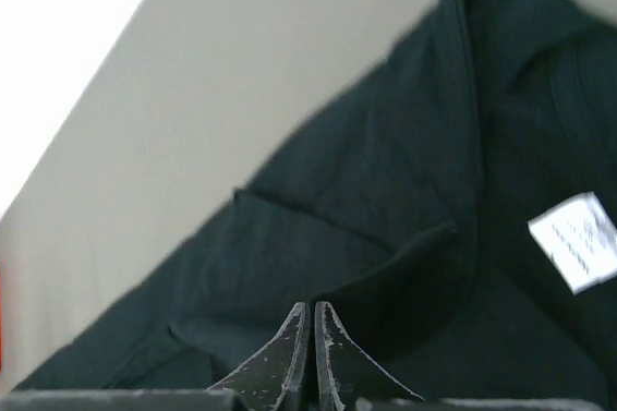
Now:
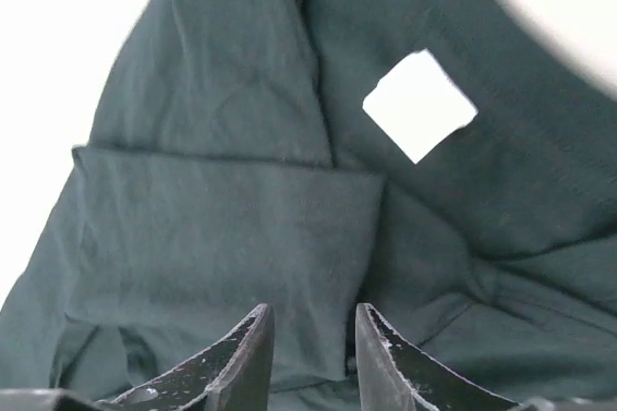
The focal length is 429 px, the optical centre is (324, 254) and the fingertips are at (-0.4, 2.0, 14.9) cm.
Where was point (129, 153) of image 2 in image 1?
[283, 207]
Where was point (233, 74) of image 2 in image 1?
[405, 173]
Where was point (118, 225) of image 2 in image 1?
[244, 265]
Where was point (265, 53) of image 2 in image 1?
[439, 162]
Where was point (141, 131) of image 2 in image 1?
[299, 196]
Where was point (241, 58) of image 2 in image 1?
[416, 161]
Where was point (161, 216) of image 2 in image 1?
[287, 269]
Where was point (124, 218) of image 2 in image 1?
[253, 261]
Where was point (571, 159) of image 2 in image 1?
out of view
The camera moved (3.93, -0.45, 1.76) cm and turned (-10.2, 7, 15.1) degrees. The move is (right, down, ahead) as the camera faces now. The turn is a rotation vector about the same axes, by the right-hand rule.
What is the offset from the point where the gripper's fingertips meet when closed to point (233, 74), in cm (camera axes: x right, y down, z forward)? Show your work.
In image 1: (405, 173)
Lens distortion: small
Without the rotation = (405, 173) rotated by (10.2, -7, -15.1) degrees = (320, 80)
Parallax in x = 320 - 233 = 87 px
Pixels from centre = 320 - 324 = -4 px
Depth = (focal length * move right - pixels from centre * move ahead) / parallax = (429 * 3.93 - (-4) * 1.76) / 87 = (1685.97 - (-7.04)) / 87 = 1693.01 / 87 = 19.5 cm
Right of the camera = (x - centre x) * depth / focal length = (233 - 324) * 19.5 / 429 = -4.1 cm
Down from the camera = (y - centre y) * depth / focal length = (74 - 254) * 19.5 / 429 = -8.2 cm
From the fingertips = (right, down, depth) - fingertips = (-4.1, -8.2, 19.5) - (-0.4, 2.0, 14.9) = (-3.7, -10.2, 4.6) cm
Would closing now pinch that exact spot? no
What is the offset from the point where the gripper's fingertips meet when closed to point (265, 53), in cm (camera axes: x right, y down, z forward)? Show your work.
In image 1: (439, 162)
Lens distortion: small
Without the rotation = (439, 162) rotated by (10.2, -7, -15.1) degrees = (351, 60)
Parallax in x = 351 - 265 = 86 px
Pixels from centre = 351 - 324 = 27 px
Depth = (focal length * move right - pixels from centre * move ahead) / parallax = (429 * 3.93 - 27 * 1.76) / 86 = (1685.97 - 47.52) / 86 = 1638.45 / 86 = 19.1 cm
Right of the camera = (x - centre x) * depth / focal length = (265 - 324) * 19.1 / 429 = -2.6 cm
Down from the camera = (y - centre y) * depth / focal length = (53 - 254) * 19.1 / 429 = -8.9 cm
From the fingertips = (right, down, depth) - fingertips = (-2.6, -8.9, 19.1) - (-0.4, 2.0, 14.9) = (-2.2, -10.9, 4.2) cm
Would closing now pinch that exact spot? no
